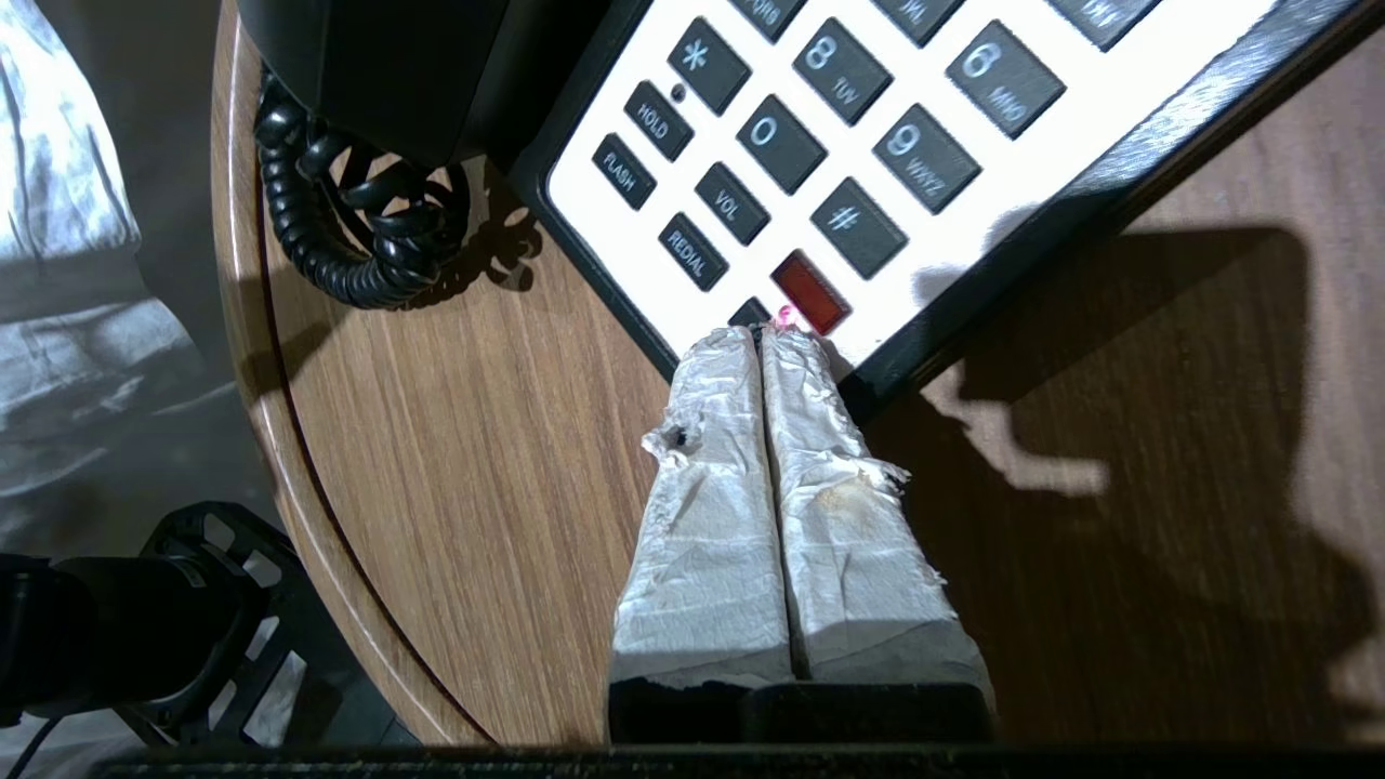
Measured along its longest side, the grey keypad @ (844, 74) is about 0.6 in.
